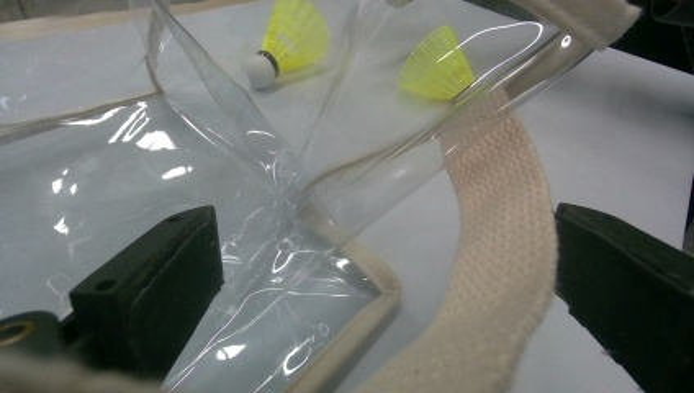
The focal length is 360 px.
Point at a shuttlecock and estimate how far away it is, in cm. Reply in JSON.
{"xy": [295, 41], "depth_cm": 29.8}
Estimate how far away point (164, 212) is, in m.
0.191
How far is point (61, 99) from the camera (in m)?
0.255
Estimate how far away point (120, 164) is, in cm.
21.4
